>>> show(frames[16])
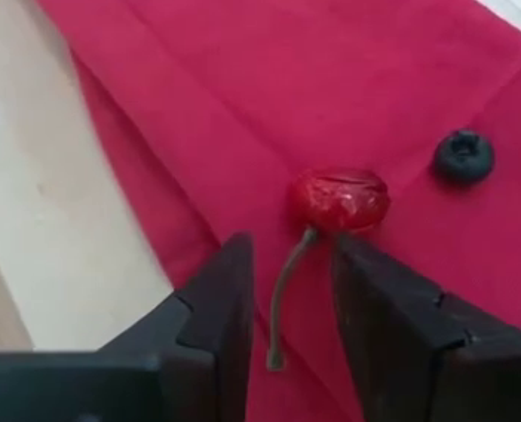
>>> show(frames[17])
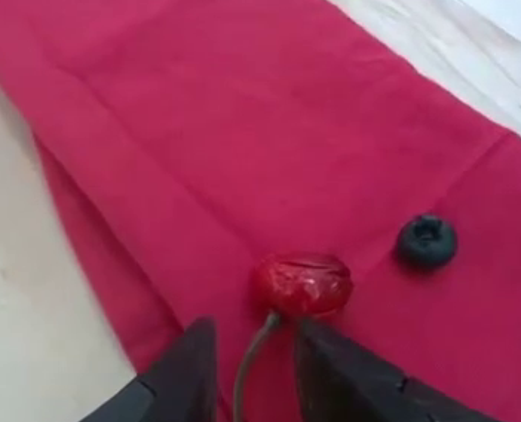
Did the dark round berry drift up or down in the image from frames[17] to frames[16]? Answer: up
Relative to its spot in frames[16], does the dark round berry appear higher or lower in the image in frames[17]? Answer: lower
